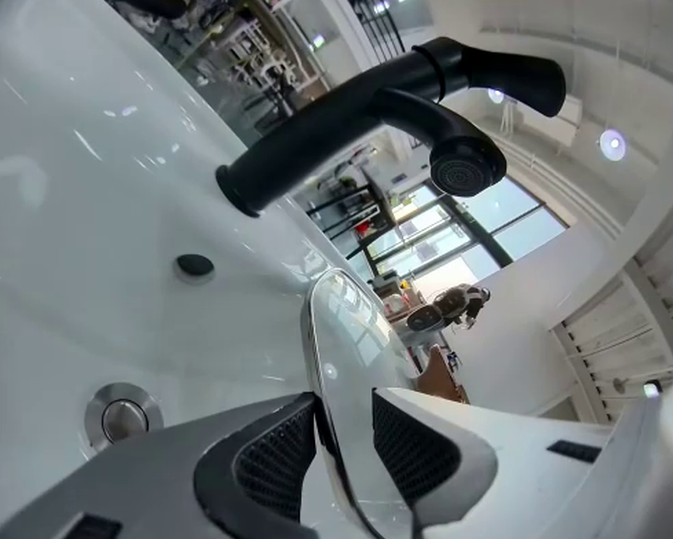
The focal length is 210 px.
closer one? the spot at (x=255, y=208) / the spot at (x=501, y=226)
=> The spot at (x=255, y=208).
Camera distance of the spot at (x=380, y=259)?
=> 499 cm.
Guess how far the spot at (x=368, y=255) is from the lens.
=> 518 cm.
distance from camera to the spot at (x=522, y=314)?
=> 267 cm.
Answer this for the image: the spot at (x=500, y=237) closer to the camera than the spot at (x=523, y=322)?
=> No.
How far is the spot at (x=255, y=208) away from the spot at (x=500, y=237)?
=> 510 cm.
